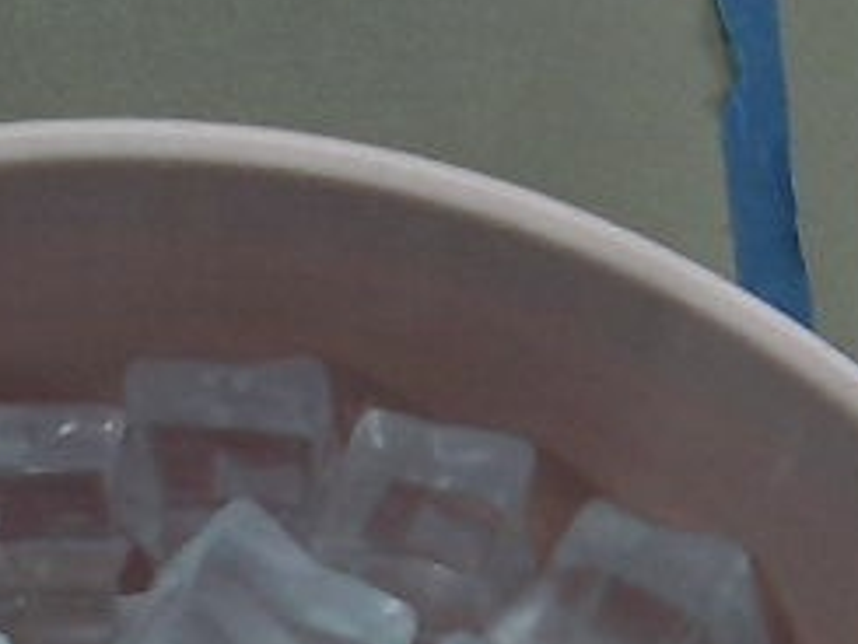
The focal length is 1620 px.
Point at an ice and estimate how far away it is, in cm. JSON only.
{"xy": [218, 428], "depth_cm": 17.7}
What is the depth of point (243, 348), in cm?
16.9
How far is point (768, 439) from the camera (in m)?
0.14
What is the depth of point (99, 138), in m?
0.13
